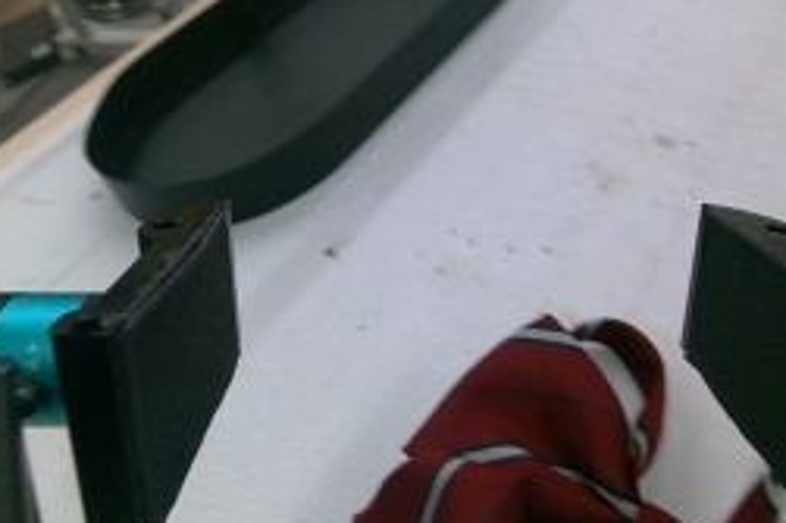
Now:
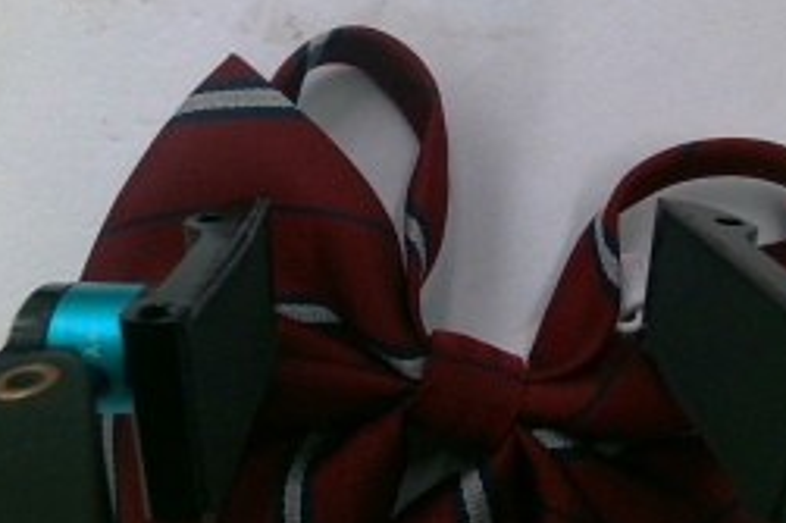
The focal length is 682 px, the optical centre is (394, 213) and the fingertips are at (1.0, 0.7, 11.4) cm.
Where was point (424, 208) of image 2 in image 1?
[648, 429]
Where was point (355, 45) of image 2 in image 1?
[613, 333]
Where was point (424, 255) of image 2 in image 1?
[645, 454]
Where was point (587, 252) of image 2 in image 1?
[757, 490]
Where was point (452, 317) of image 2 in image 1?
[661, 503]
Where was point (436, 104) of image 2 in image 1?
[661, 374]
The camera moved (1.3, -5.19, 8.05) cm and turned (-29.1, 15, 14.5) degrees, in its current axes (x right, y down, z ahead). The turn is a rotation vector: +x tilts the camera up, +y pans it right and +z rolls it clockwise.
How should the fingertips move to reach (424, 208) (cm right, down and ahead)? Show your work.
Same point in image 1: (648, 429)
Lens distortion: small
Corrected for the turn = (648, 429) rotated by (29.1, -15, -14.5) degrees = (455, 29)
Disparity in y = 29 - 208 = -179 px
Pixels from centre = 29 - 213 = -184 px
Depth = (focal length * move down - pixels from centre * move ahead) / disparity = (682 * (-5.19) - (-184) * 8.05) / (-179) = (-3539.58 - (-1481.2)) / (-179) = -2058.38 / (-179) = 11.5 cm
Right of the camera = (x - centre x) * depth / focal length = (424 - 394) * 11.5 / 682 = 0.5 cm
Down from the camera = (y - centre y) * depth / focal length = (208 - 213) * 11.5 / 682 = -0.1 cm
Offset = (right, down, depth) - fingertips = (0.5, -0.1, 11.5) - (1.0, 0.7, 11.4) = (-0.5, -0.8, 0.1) cm
Between the fingers? yes
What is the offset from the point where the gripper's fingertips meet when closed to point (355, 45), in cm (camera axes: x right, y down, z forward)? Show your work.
Same point in image 1: (613, 333)
Lens distortion: small
Corrected for the turn = (613, 333) rotated by (29.1, -15, -14.5) degrees = (410, -57)
Disparity in y = -57 - 45 = -102 px
Pixels from centre = -57 - 213 = -270 px
Depth = (focal length * move down - pixels from centre * move ahead) / disparity = (682 * (-5.19) - (-270) * 8.05) / (-102) = (-3539.58 - (-2173.5)) / (-102) = -1366.08 / (-102) = 13.4 cm
Right of the camera = (x - centre x) * depth / focal length = (355 - 394) * 13.4 / 682 = -0.8 cm
Down from the camera = (y - centre y) * depth / focal length = (45 - 213) * 13.4 / 682 = -3.3 cm
Offset = (right, down, depth) - fingertips = (-0.8, -3.3, 13.4) - (1.0, 0.7, 11.4) = (-1.8, -4.0, 2.0) cm
Between the fingers? no
